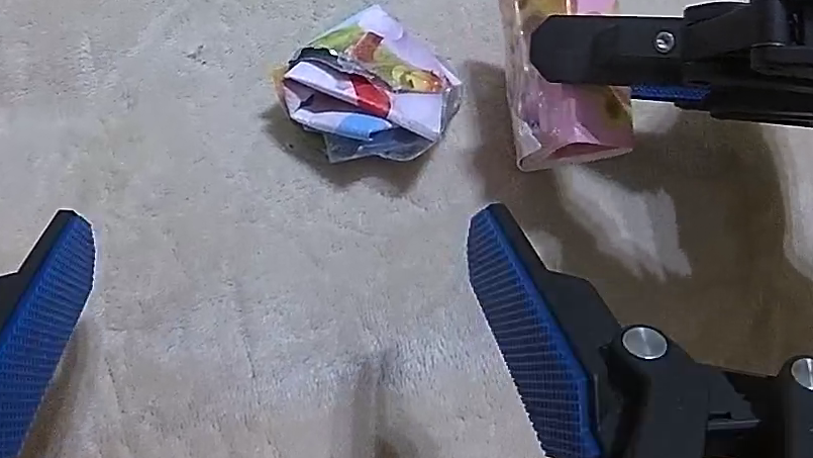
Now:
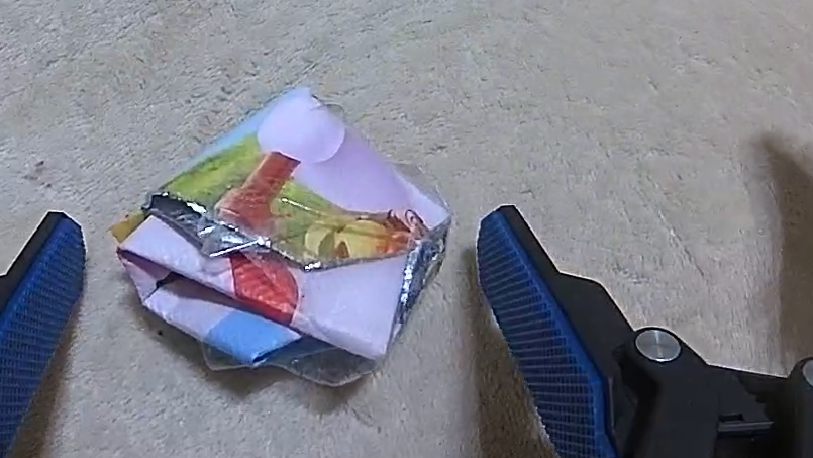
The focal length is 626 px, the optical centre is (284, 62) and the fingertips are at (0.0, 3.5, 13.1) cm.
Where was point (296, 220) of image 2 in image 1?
[386, 64]
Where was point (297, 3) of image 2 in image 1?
out of view
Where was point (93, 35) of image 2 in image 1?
out of view
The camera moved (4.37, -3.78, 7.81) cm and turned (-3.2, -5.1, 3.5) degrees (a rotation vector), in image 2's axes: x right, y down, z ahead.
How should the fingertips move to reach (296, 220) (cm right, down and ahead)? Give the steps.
Same point in image 1: (386, 64)
Lens distortion: small
Without the rotation = (386, 64) rotated by (3.2, 5.1, -3.5) degrees = (443, 21)
Disparity in y = 21 - 220 = -199 px
Pixels from centre = 21 - 62 = -41 px
Depth = (focal length × move down - pixels from centre × move ahead) / disparity = (626 × (-3.78) - (-41) × 7.81) / (-199) = (-2366.28 - (-320.21)) / (-199) = -2046.07 / (-199) = 10.3 cm
Right of the camera = (x - centre x) × depth / focal length = (296 - 284) × 10.3 / 626 = 0.2 cm
Down from the camera = (y - centre y) × depth / focal length = (220 - 62) × 10.3 / 626 = 2.6 cm
Offset = (right, down, depth) - fingertips = (0.2, 2.6, 10.3) - (0.0, 3.5, 13.1) = (0.2, -0.9, -2.8) cm
Between the fingers? maybe
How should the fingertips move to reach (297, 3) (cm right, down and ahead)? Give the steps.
Same point in image 1: out of view, so can't triangulate
Estimated depth ≈ 15.8 cm
Right of the camera = (x - centre x) × depth / focal length = (297 - 284) × 15.8 / 626 = 0.3 cm
Down from the camera = (y - centre y) × depth / focal length = (3 - 62) × 15.8 / 626 = -1.5 cm
Offset = (right, down, depth) - fingertips = (0.3, -1.5, 15.8) - (0.0, 3.5, 13.1) = (0.3, -5.0, 2.7) cm
Between the fingers? no
